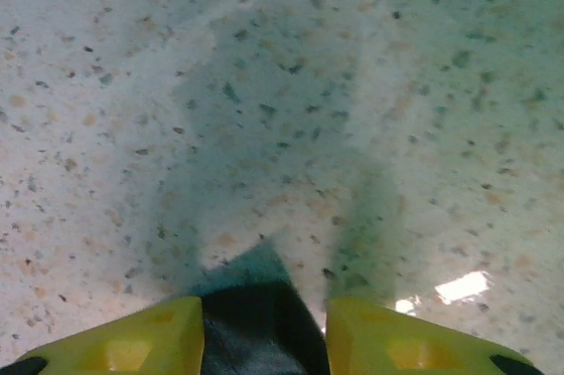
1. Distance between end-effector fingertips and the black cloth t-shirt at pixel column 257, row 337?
6 mm.
